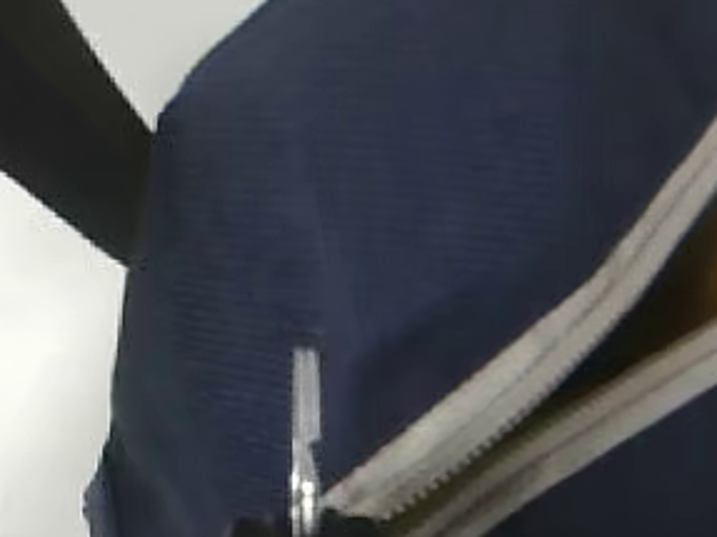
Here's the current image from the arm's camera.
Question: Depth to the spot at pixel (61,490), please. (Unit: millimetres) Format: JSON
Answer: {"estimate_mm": 383}

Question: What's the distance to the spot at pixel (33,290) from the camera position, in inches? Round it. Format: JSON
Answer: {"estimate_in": 16}

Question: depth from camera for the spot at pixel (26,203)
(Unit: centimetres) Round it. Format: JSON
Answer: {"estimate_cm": 42}

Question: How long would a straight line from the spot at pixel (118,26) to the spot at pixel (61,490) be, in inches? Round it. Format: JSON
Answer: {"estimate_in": 7}

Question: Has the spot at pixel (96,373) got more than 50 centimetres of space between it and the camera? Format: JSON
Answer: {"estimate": false}

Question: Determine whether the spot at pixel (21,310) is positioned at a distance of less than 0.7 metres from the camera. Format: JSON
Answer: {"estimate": true}

